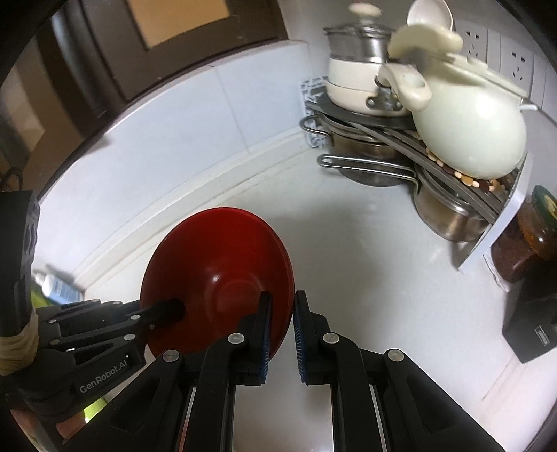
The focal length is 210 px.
Where along the depth axis is the spot at pixel (447, 172), counting from the camera?
About 180 mm.
What's the distance from my viewpoint to the spot at pixel (138, 258)?
About 391 mm.
the depth at the spot at pixel (220, 87)?
About 289 mm.
